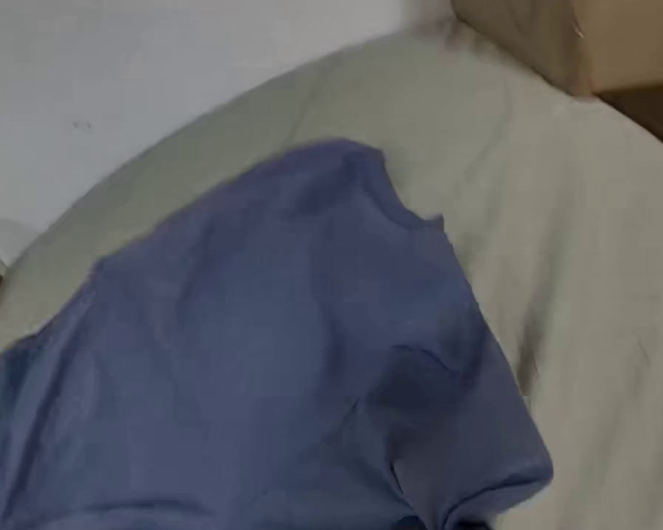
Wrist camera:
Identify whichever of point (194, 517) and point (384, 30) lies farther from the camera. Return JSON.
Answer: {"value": "point (384, 30)"}
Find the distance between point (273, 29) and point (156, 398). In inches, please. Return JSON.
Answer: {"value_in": 34.6}
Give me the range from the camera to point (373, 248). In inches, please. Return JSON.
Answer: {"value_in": 13.4}
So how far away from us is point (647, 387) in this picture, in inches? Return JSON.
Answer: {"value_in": 7.0}
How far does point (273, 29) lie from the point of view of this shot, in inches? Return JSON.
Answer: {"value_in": 35.6}
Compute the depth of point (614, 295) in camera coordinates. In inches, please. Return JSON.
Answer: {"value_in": 8.8}
